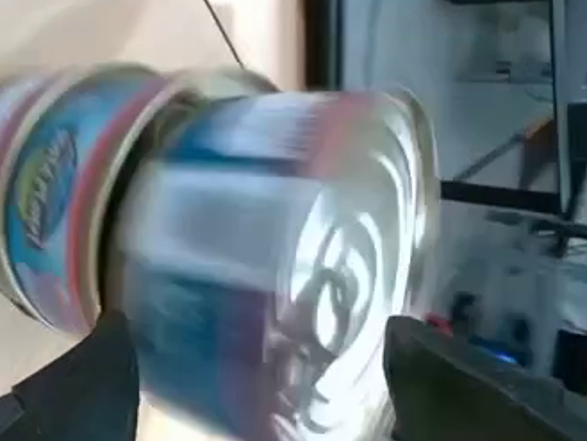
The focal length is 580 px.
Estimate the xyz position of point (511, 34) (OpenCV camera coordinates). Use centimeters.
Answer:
(113.2, -97.5, 325.9)

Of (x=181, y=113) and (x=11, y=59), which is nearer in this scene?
(x=181, y=113)

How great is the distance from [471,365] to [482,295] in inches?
147.10

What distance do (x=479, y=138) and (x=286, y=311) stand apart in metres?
3.488

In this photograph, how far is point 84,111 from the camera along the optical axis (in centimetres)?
13.6

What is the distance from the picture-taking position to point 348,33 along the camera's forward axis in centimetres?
40.5

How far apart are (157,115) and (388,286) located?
6.5cm

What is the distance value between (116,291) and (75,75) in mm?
68

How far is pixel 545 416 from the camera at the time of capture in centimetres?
7.1

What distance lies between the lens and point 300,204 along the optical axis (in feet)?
0.347

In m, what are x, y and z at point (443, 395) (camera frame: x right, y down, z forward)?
(0.022, 0.026, 0.088)

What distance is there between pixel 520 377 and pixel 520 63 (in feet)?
11.615

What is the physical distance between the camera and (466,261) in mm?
3444

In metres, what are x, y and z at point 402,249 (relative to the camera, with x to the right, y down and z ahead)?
(0.025, 0.007, 0.139)

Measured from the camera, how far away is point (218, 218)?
0.111m

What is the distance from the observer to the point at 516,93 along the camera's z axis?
12.037 ft

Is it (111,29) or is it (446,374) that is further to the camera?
(111,29)

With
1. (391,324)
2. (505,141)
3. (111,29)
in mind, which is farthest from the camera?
(505,141)

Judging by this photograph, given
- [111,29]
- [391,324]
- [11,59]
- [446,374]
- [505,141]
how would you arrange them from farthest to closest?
[505,141] > [111,29] > [11,59] > [391,324] > [446,374]

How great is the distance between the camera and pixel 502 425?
7.5cm

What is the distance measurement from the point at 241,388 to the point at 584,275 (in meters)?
3.669

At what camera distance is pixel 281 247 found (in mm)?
104

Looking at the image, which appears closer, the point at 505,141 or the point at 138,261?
the point at 138,261
